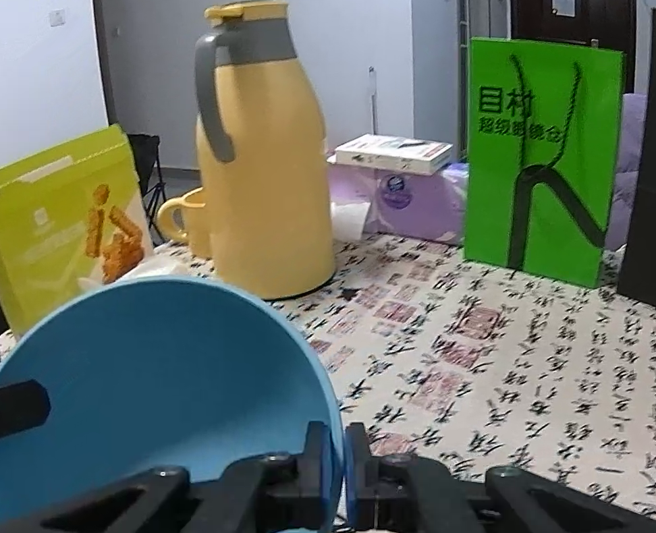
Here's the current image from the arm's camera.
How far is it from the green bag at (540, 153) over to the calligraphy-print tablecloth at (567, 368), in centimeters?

24.6 cm

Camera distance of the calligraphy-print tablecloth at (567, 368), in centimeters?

41.1 cm

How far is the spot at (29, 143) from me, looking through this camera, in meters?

2.289 m

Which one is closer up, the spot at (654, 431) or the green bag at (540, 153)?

The spot at (654, 431)

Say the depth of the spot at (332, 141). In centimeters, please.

318.4 cm

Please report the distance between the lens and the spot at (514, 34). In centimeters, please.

426.8 cm

